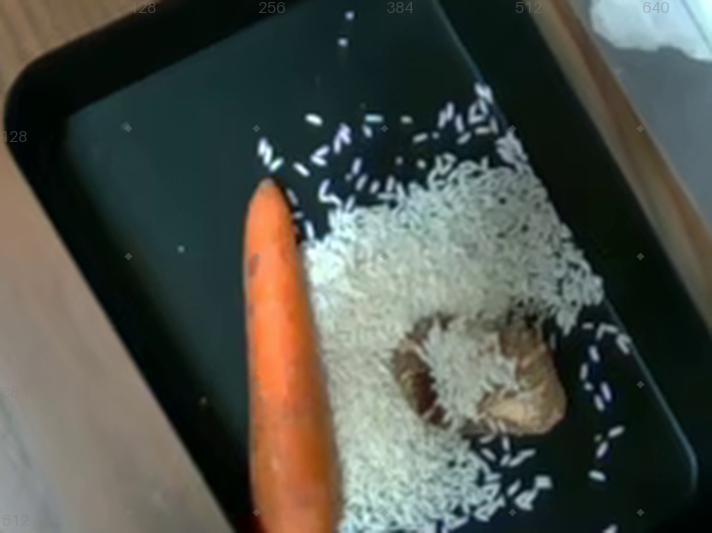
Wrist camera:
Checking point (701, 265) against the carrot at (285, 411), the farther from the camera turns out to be point (701, 265).
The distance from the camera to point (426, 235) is 36.8 centimeters.
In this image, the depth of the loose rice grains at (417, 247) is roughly 36.6 centimeters.
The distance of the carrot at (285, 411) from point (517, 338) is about 9.0 centimeters.
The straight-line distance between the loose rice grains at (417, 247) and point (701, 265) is 12.6 centimeters.
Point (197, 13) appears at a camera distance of 33.5 centimeters.
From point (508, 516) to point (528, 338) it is 7.0 centimeters.
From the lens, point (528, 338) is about 35.1 centimeters away.
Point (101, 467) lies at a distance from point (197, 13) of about 16.3 centimeters.
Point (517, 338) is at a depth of 35.0 centimeters.
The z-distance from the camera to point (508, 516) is 36.1 centimeters.
